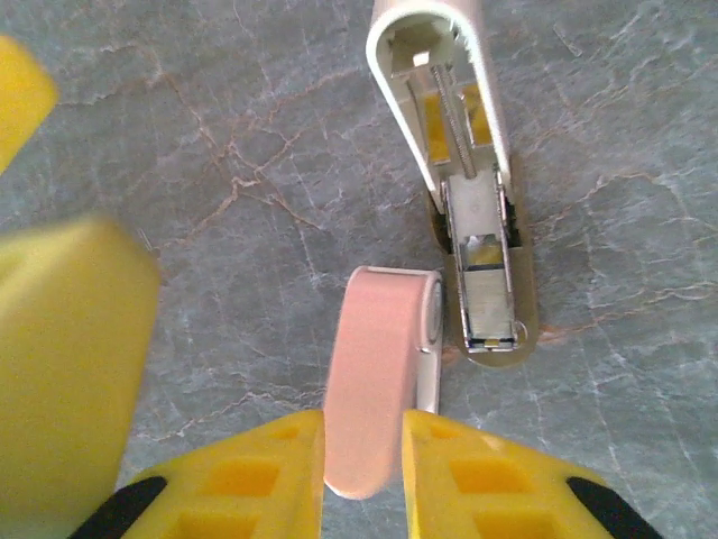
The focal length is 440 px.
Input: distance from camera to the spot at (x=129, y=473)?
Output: The spot at (x=129, y=473) sits about 22.7 centimeters away.
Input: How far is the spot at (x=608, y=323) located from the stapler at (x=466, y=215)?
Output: Looks like 5.6 centimeters.
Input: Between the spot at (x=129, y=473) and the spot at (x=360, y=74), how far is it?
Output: That's roughly 22.6 centimeters.
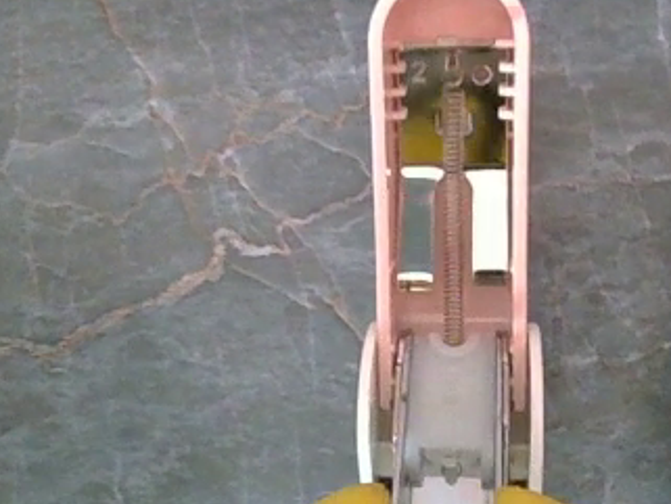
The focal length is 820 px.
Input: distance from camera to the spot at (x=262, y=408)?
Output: The spot at (x=262, y=408) sits about 15.1 centimeters away.
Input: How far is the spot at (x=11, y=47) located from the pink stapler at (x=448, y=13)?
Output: Looks like 9.6 centimeters.
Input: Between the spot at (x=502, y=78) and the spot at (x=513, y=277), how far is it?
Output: That's roughly 2.8 centimeters.
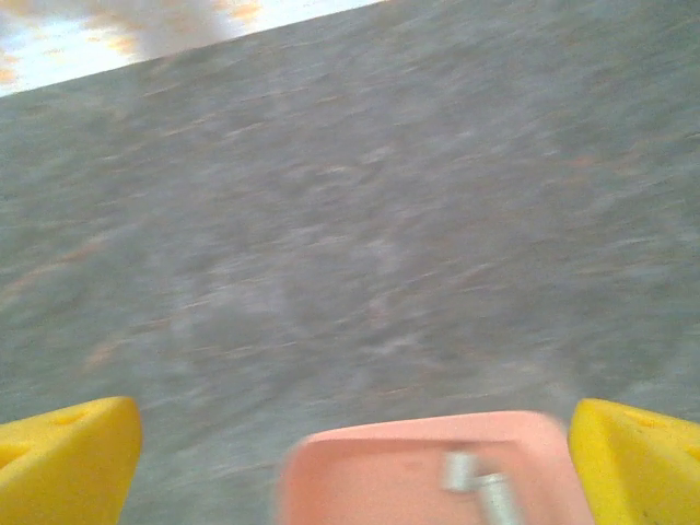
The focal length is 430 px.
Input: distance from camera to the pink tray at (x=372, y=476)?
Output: The pink tray at (x=372, y=476) sits about 22.1 centimeters away.
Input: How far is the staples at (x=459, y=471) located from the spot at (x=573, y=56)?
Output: Looks like 33.7 centimeters.
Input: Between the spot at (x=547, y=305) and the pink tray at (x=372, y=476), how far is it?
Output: That's roughly 13.9 centimeters.
